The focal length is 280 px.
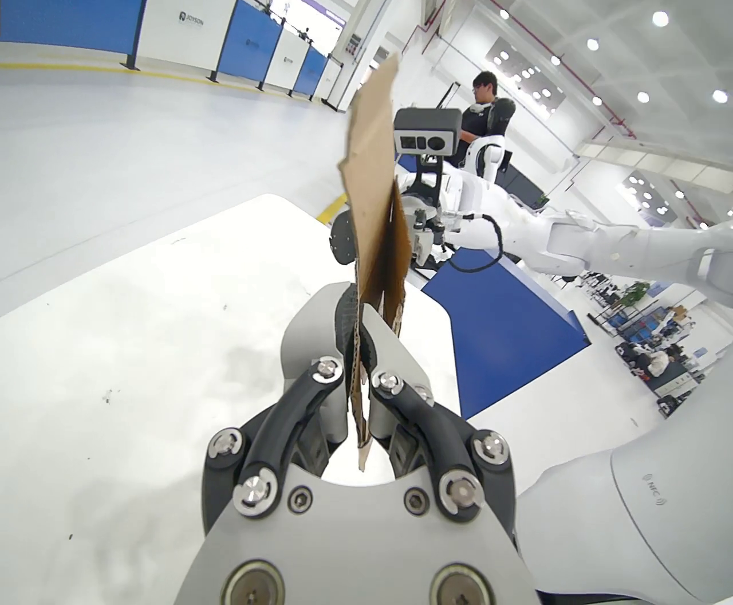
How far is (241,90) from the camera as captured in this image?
3926 millimetres

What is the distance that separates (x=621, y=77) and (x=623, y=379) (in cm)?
541.0

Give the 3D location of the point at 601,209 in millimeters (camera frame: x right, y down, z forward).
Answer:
(5711, -2339, 6059)

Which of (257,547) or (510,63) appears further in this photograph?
(510,63)

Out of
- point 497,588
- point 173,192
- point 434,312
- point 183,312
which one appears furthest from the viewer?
point 173,192

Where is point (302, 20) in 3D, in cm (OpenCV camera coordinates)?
(-98.3, -525.5, 462.3)

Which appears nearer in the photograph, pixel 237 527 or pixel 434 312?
pixel 237 527

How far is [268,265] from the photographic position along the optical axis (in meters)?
0.510

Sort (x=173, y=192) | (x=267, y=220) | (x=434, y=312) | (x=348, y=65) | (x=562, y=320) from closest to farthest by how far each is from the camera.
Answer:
(x=267, y=220)
(x=434, y=312)
(x=562, y=320)
(x=173, y=192)
(x=348, y=65)

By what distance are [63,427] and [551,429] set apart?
10.528ft

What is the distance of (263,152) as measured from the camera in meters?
2.804

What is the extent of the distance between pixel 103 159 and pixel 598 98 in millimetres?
8169

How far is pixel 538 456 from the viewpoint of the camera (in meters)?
2.088

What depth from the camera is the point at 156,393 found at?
275mm

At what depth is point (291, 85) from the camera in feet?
15.846

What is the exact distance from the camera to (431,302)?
782 mm

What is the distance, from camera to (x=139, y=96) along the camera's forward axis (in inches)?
86.80

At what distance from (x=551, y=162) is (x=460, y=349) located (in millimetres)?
7568

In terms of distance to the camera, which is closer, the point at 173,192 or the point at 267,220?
the point at 267,220

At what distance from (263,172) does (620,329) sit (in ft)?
24.589

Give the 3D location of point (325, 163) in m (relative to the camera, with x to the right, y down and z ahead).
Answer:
(-0.424, -1.994, 3.688)

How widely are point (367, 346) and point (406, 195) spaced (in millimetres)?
297

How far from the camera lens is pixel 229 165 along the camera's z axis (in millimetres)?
2218
